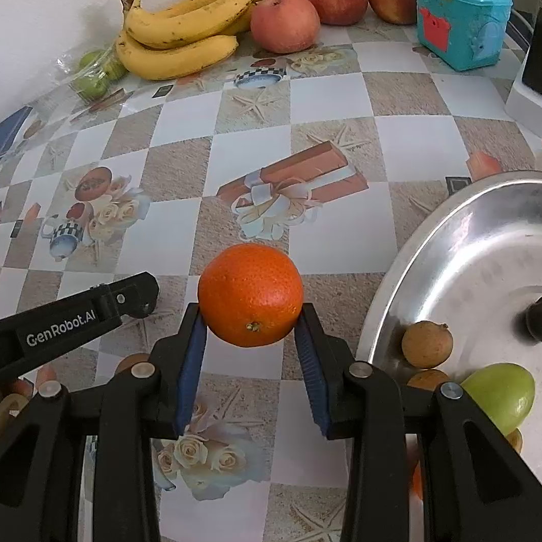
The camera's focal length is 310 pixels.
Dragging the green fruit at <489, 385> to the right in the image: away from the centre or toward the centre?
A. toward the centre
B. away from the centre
B.
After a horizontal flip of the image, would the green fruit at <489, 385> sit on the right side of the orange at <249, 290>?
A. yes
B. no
B.
